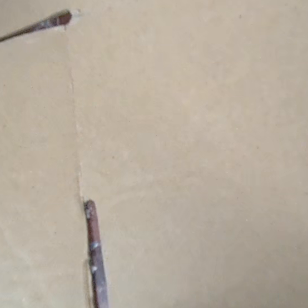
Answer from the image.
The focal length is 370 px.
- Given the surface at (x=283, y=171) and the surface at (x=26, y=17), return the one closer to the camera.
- The surface at (x=283, y=171).
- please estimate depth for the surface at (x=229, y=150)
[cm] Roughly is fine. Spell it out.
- Ten centimetres.
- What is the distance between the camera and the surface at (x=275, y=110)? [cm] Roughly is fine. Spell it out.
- Ten centimetres.
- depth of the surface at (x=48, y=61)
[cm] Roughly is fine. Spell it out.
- Twelve centimetres.
